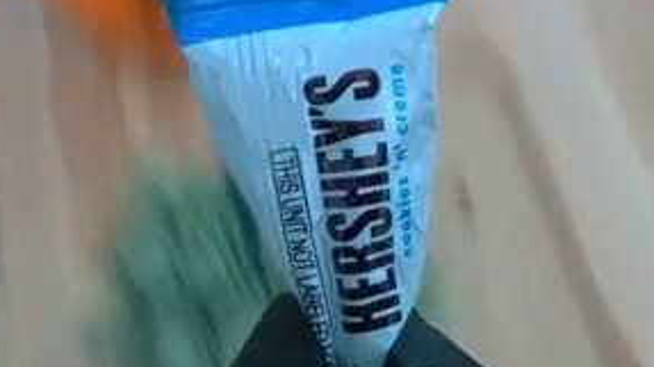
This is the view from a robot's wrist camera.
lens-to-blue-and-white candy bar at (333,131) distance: 3 in
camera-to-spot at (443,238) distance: 15 in
